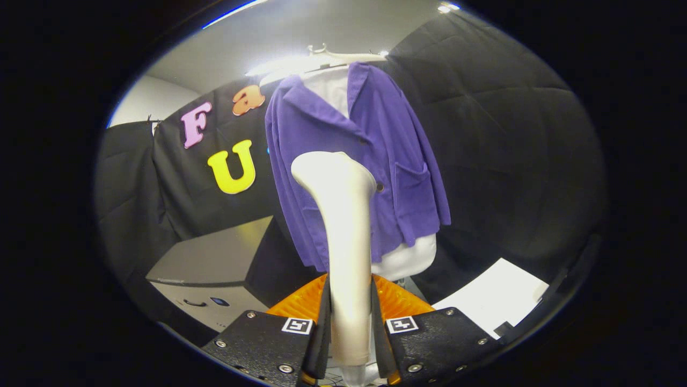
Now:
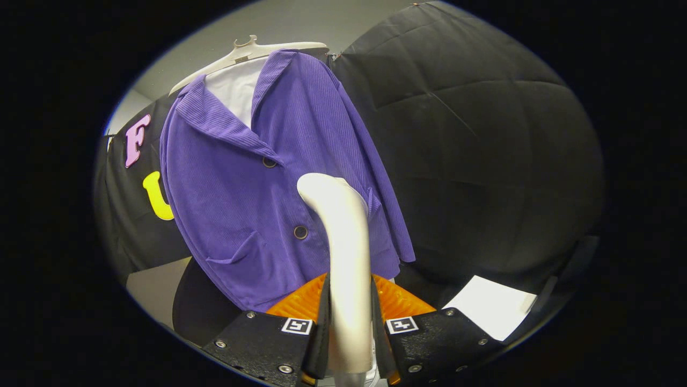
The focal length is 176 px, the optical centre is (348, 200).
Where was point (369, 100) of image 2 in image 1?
[417, 98]
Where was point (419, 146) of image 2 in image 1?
[460, 139]
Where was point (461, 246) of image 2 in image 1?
[490, 228]
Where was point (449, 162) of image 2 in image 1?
[483, 154]
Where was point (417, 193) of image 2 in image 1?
[457, 179]
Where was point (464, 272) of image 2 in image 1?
[491, 253]
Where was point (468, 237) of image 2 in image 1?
[497, 219]
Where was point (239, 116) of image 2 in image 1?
[339, 110]
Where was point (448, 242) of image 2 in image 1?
[481, 224]
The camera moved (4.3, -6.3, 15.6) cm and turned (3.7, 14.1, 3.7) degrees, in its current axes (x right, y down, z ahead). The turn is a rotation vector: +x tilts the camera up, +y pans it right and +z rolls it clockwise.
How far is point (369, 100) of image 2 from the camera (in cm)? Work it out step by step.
In image 1: (417, 98)
Lens distortion: too large to triangulate
Depth ~ 78.7 cm
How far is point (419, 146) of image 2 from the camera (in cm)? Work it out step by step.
In image 1: (460, 139)
Lens distortion: too large to triangulate
Depth ~ 64.8 cm
